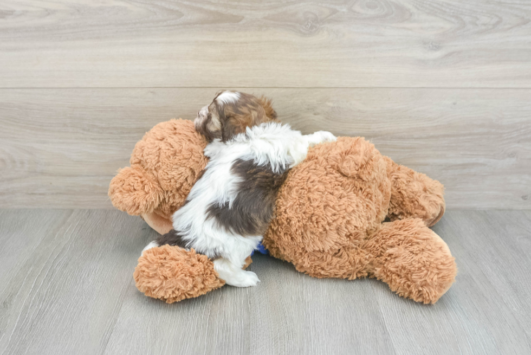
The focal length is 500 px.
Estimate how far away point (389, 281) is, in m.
0.649
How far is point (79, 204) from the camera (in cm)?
86.0
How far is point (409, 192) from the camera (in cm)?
73.7
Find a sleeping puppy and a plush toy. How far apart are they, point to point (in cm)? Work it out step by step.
Sleeping puppy: pixel (237, 182), depth: about 62.3 cm
Plush toy: pixel (304, 217), depth: about 64.3 cm
Gap in the image plane: about 9.7 cm
Depth gap = 64.3 - 62.3 = 2.0 cm
Total distance = sqrt(gap in the image plane^2 + depth gap^2) = sqrt(9.7^2 + 2.0^2) = 9.9 cm
